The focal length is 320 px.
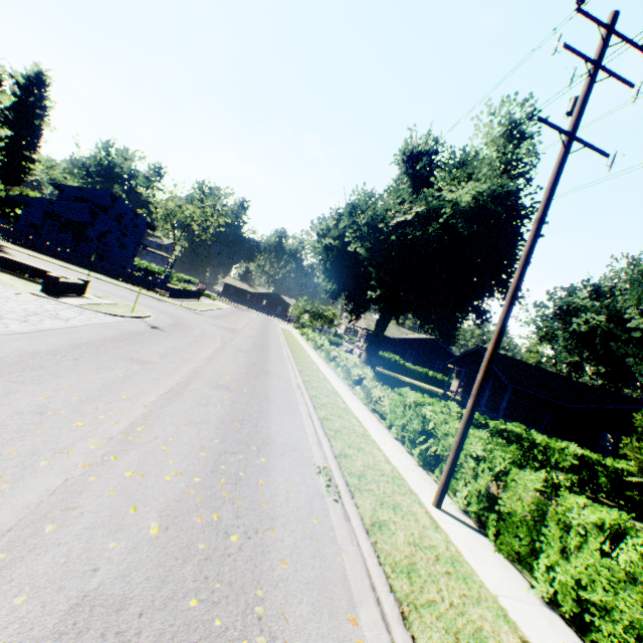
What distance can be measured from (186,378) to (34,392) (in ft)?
14.1

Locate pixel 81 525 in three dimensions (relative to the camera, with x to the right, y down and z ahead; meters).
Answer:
(-2.77, 2.37, 3.72)

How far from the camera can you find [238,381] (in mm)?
12094

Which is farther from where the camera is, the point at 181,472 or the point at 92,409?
the point at 92,409

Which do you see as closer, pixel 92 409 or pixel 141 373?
pixel 92 409

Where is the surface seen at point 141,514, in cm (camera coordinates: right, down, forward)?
(-235, 252, 419)

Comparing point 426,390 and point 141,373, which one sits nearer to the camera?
point 141,373

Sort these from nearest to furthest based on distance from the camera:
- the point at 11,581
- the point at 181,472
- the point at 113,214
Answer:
1. the point at 11,581
2. the point at 181,472
3. the point at 113,214

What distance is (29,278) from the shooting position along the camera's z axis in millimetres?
16734

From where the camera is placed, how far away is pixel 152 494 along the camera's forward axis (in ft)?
15.2

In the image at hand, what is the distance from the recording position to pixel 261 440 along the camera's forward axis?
7734 millimetres

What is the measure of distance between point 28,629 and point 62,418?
12.5 feet

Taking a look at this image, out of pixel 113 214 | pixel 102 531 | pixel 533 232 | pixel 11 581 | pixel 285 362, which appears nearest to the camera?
pixel 11 581

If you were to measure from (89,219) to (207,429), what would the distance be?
1538 inches

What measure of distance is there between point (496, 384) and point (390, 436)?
26067 mm

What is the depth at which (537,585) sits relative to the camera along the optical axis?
535 cm

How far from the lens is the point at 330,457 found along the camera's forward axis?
792 cm

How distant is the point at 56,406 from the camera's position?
5969 mm

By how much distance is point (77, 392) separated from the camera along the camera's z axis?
678 cm

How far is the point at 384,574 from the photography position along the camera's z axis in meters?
4.57

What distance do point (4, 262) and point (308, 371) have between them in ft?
55.9

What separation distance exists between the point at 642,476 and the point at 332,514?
47.4 ft

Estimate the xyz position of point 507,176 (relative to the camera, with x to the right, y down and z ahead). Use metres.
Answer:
(14.16, -11.03, 24.42)
